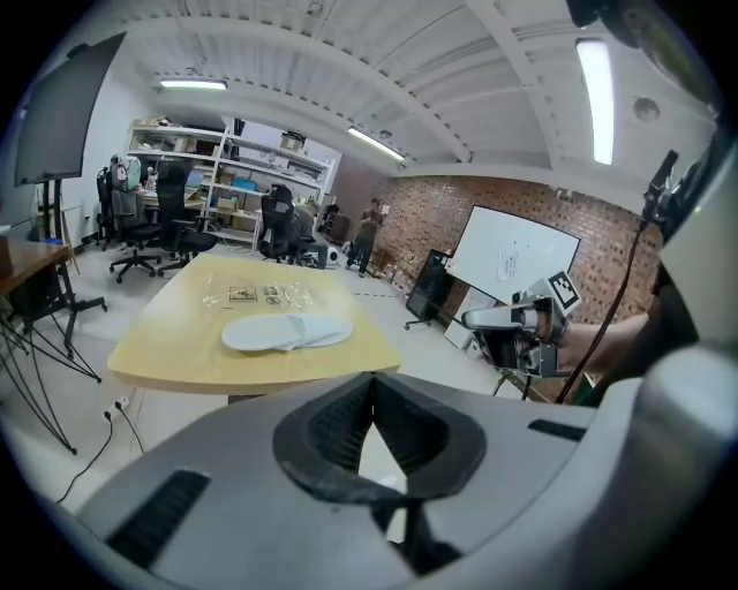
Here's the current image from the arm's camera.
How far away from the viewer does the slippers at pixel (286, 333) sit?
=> 0.330 m
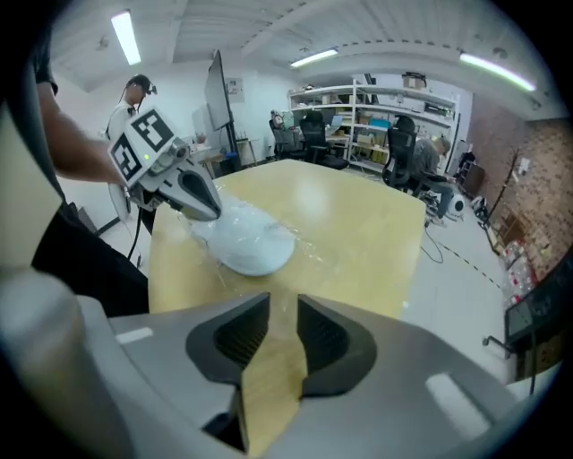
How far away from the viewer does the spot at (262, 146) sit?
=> 3.154 m
